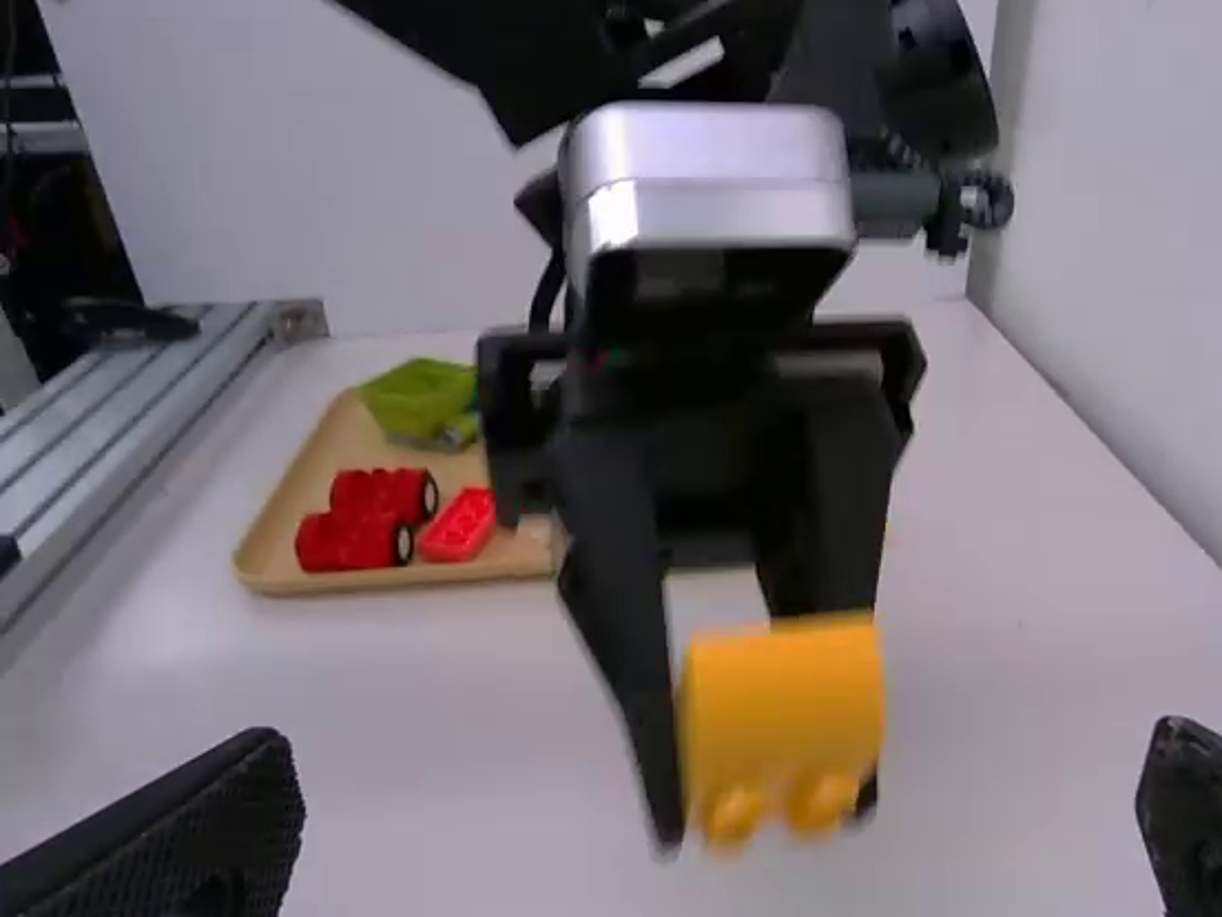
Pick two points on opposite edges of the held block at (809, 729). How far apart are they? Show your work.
Physical size: about 3.4 cm
Edge pixels: (680, 743), (882, 722)
Apparent size = sqrt((882 - 680)^2 + (743 - 722)^2) = 203 px
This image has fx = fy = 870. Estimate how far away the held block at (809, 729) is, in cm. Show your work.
Depth = focal length * physical size / apparent size = 870 * 3.4 / 203 = 14.6 cm
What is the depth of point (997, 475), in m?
0.589
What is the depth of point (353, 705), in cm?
42.4
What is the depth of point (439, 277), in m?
0.821
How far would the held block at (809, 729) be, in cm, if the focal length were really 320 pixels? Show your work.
Depth = focal length * physical size / apparent size = 320 * 3.4 / 203 = 5.4 cm
